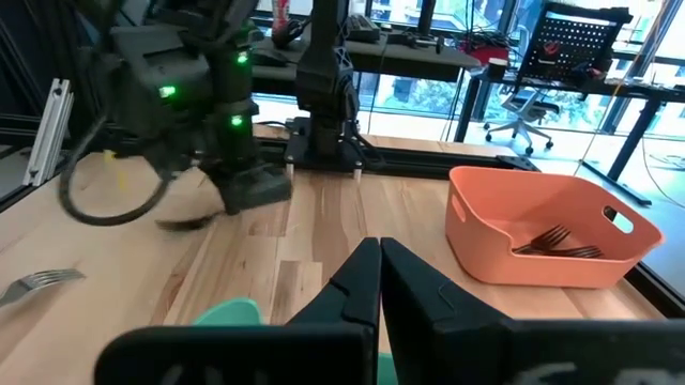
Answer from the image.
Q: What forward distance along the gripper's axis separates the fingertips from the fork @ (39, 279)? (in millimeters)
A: Approx. 153 mm.
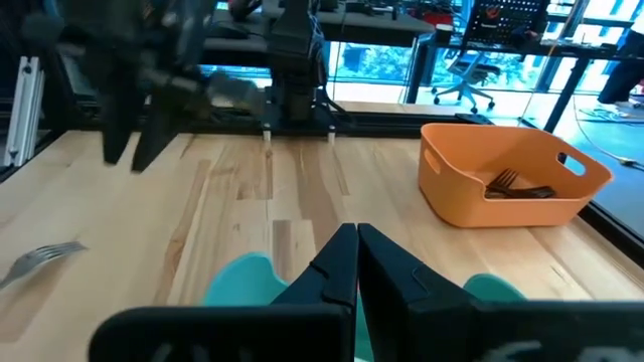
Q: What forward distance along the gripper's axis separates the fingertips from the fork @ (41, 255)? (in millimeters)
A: Approx. 145 mm.
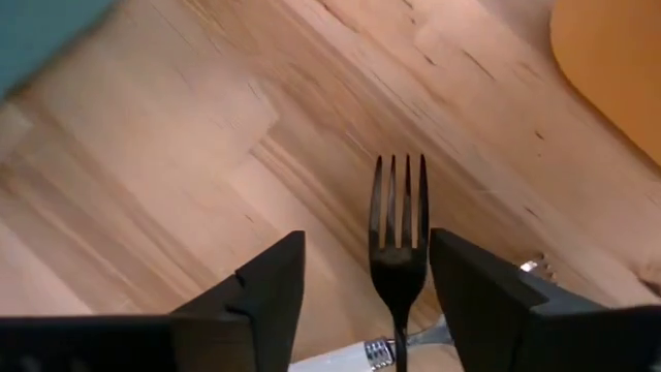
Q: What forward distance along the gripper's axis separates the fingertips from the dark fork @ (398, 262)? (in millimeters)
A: Approx. 10 mm.
